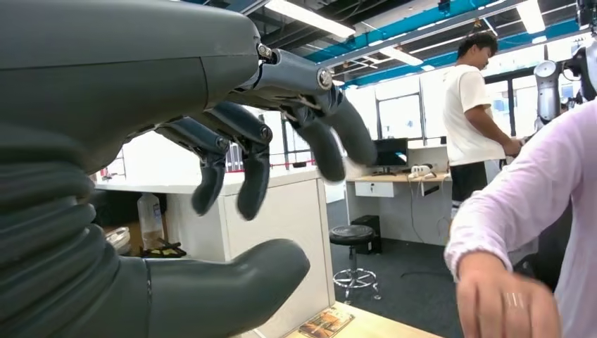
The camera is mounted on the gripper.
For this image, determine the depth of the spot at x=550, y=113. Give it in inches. 59.3
